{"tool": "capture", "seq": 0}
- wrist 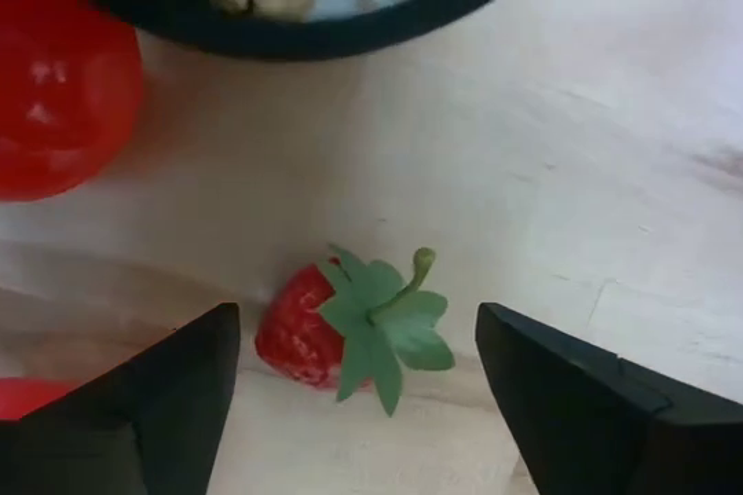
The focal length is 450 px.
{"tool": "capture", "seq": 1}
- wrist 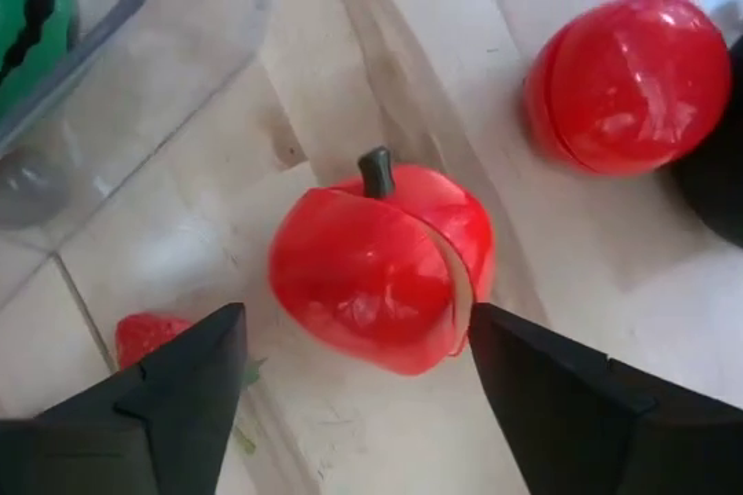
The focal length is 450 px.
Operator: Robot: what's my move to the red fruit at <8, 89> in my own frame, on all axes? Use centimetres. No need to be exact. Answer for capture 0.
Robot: left: 6, up: 5 and back: 2
